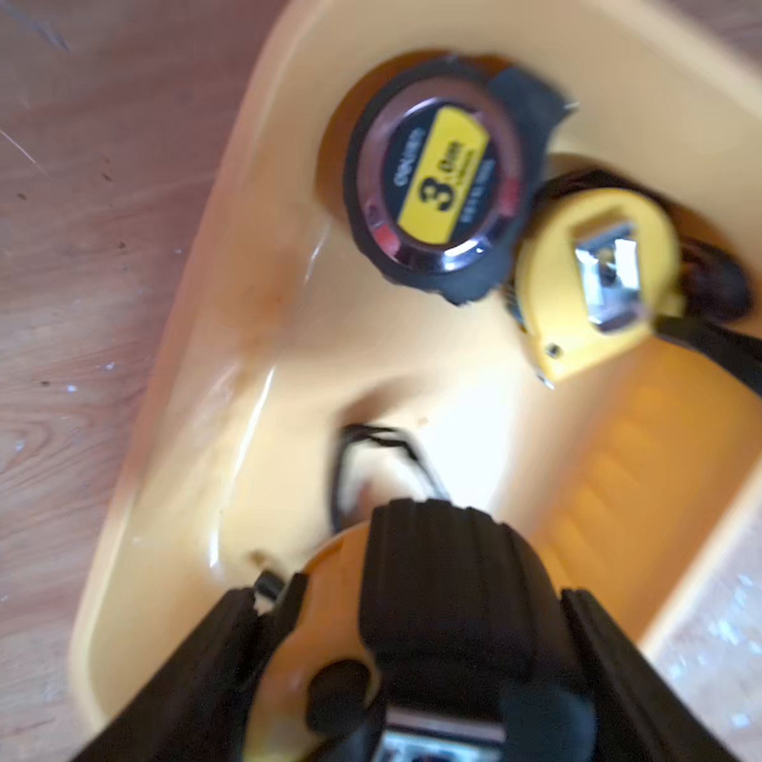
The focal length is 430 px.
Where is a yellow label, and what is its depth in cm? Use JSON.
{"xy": [458, 141], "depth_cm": 12.1}
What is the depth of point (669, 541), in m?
0.139
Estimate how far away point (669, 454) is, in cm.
15.0
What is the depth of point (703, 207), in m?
0.136
